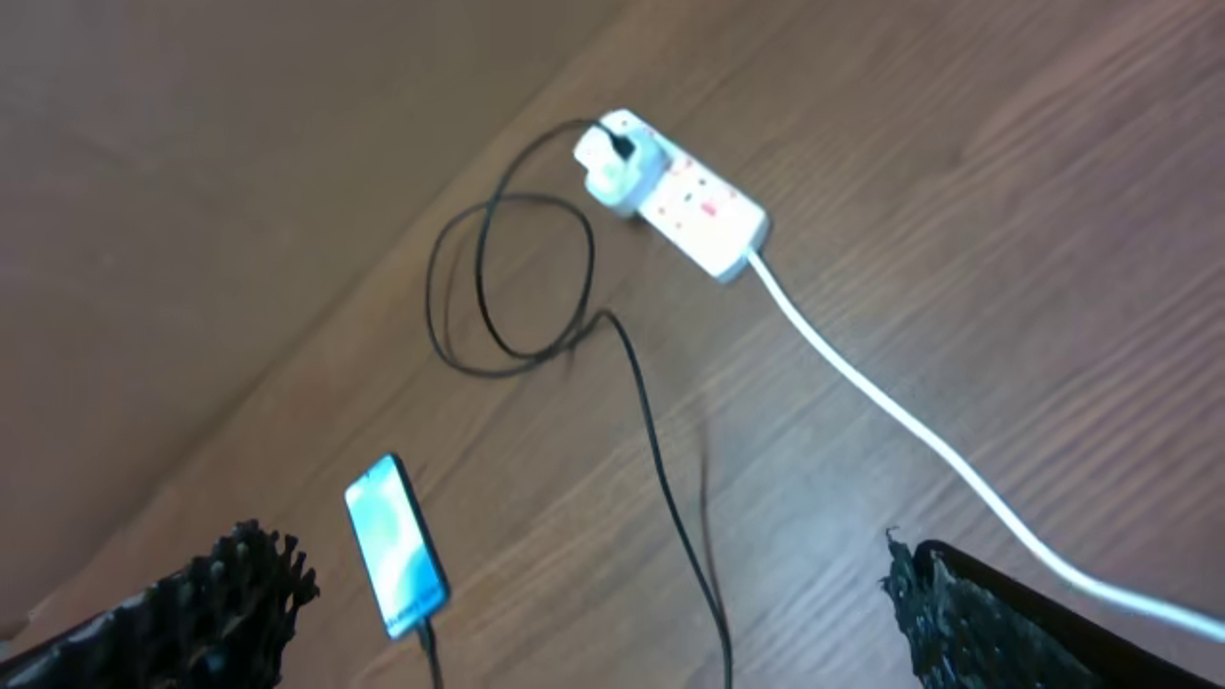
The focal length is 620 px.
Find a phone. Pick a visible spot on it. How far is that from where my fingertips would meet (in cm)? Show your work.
Where the fingertips would meet: at (606, 570), depth ~ 9.5 cm
Phone: at (410, 586), depth ~ 55.9 cm
Forward = object depth - fingertip depth = 55.9 - 9.5 = 46.4 cm
Right of the fingertips ~ -17.8 cm
Down from the fingertips ~ 18.6 cm
Distance = sqrt(forward**2 + right**2 + down**2) = sqrt(46.4**2 + (-17.8)**2 + 18.6**2) = 53.1 cm
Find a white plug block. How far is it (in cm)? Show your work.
Pixel: (703, 213)
Edge pixels: (648, 222), (694, 159)
Span in pixels = sqrt((694 - 648)**2 + (222 - 159)**2) = 78 px
Actual span ~ 6.7 cm
Distance = focal length * actual span / span in pixels = 620 * 6.7 / 78 = 53.3 cm
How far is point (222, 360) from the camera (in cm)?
70.5
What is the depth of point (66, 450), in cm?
68.3
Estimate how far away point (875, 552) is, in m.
0.41
